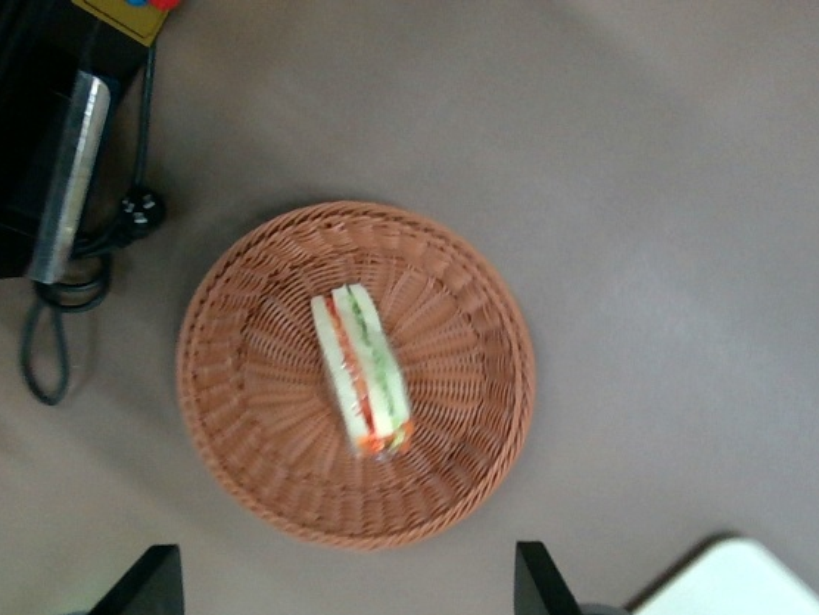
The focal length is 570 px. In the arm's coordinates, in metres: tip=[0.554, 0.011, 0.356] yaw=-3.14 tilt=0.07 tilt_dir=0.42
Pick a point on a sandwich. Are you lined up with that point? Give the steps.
Sandwich: at (361, 369)
Spot straight below the gripper: (429, 345)
Error right in the picture ≈ -0.047 m
Error up in the picture ≈ -0.006 m
Picture right, in the arm's axes = (cos(yaw), sin(yaw)) = (cos(-3.14), sin(-3.14)) = (-1.000, -0.002)
Picture up, in the arm's axes = (-sin(yaw), cos(yaw)) = (0.002, -1.000)
Move = error right × picture right + error up × picture up = -0.047 × (-1.000, -0.002) + (-0.006) × (0.002, -1.000) = (0.047, 0.006) m
Goal = tip + move = (0.554, 0.011) + (0.047, 0.006) = (0.601, 0.017) m
Length of the move = √(0.047² + 0.006²) = 0.047 m
Lined up (within 0.02 m)? 0.047 ≥ 0.02, so no
